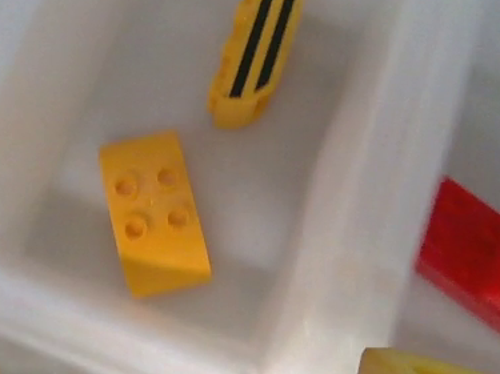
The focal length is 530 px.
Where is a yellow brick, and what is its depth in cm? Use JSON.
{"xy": [154, 212], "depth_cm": 19.5}
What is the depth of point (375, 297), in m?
0.132
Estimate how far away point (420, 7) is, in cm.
14.9
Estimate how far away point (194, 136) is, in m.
0.223
